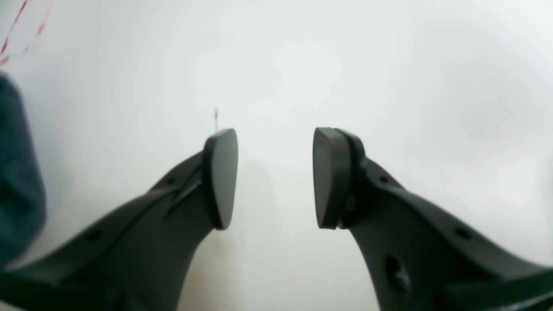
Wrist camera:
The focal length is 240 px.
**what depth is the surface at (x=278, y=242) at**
17 cm.

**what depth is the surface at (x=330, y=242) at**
17 cm.

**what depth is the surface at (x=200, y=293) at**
16 cm.

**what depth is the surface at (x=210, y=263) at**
17 cm.

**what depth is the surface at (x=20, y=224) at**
18 cm.

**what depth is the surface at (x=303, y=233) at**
17 cm.

